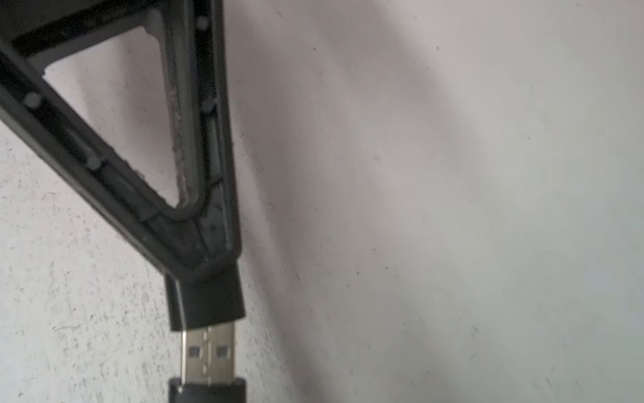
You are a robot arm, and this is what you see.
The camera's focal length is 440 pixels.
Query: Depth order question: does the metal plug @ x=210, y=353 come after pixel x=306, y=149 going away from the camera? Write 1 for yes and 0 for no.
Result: 0
